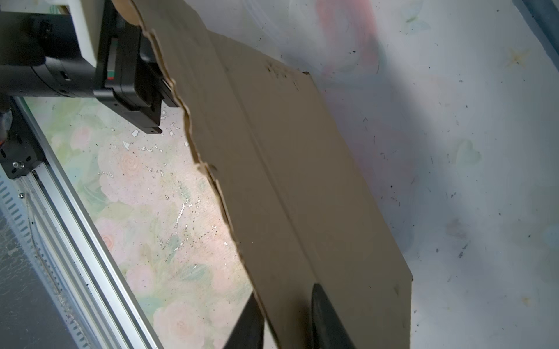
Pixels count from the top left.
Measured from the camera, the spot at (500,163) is 27.9 cm away.
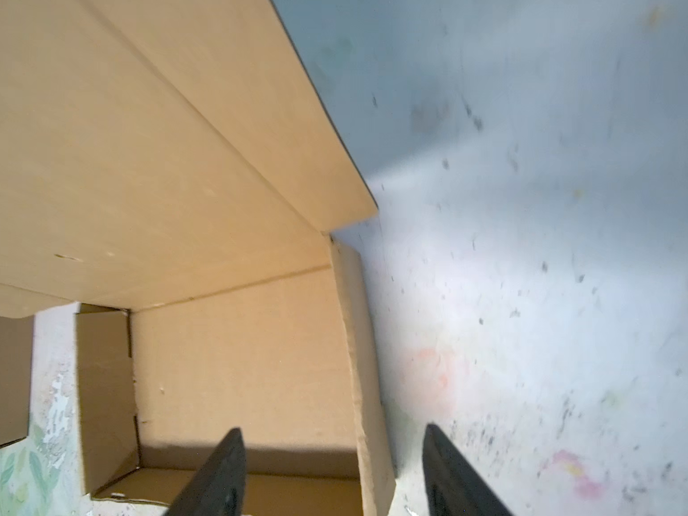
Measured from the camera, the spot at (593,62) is 20.2 cm away.
